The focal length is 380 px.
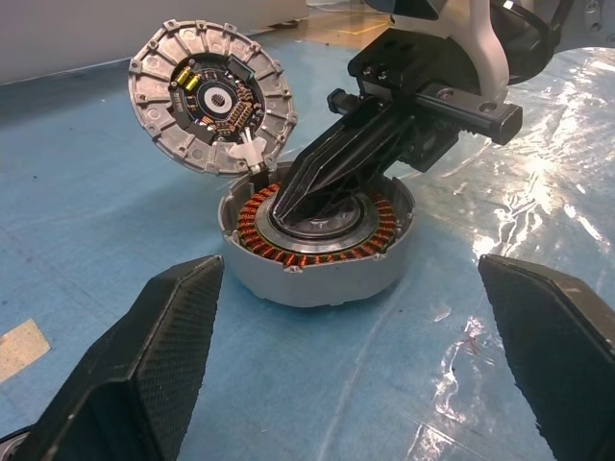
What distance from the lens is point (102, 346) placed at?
0.212 ft

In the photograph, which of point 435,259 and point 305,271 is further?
point 435,259

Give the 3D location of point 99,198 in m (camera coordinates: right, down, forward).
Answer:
(-0.139, -0.024, 0.249)

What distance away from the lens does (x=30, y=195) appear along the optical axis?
25.4 cm

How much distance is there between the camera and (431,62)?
0.154 metres

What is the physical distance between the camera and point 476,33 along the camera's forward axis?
0.496 ft

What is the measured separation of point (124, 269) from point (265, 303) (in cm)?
7.9

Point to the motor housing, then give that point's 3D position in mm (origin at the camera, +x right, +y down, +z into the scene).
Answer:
[317,256], at (4, 9, 155)

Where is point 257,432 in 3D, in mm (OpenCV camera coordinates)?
(-17, 67, 126)

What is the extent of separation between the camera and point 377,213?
0.174m

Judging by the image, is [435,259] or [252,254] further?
[435,259]

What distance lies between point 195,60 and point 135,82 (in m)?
0.036

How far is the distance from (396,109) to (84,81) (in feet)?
1.539

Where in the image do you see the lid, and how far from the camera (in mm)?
[213,98], 204 mm

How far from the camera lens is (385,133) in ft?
0.535

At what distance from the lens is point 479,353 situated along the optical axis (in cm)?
14.9

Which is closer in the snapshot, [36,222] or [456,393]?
[456,393]

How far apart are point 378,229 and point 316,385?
0.230 ft

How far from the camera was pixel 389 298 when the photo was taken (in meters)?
0.174
